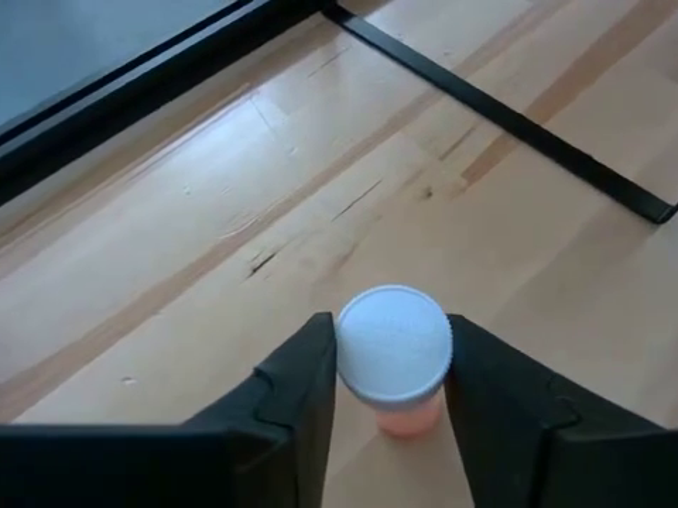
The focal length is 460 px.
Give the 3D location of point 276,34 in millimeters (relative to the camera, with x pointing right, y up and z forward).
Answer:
(-33, 117, 245)

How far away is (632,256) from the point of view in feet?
0.536

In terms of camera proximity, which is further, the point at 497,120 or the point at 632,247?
the point at 497,120

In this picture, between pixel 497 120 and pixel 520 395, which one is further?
pixel 497 120

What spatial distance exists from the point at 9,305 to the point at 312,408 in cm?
16.7

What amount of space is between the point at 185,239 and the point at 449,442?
125 millimetres

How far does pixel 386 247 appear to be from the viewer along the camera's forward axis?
0.176 m

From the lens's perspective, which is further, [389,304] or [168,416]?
[168,416]

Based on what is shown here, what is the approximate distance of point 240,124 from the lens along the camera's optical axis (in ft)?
0.708

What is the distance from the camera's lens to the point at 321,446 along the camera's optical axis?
0.258 feet

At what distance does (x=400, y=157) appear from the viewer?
0.197 metres

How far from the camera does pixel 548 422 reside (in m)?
0.059

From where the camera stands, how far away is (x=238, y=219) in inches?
7.46

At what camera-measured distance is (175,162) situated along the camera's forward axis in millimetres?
208

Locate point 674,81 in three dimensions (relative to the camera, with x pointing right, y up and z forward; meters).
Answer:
(0.154, 0.079, 0.202)

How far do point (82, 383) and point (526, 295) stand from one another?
160 millimetres

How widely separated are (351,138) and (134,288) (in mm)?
109

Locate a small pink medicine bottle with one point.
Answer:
(397, 414)
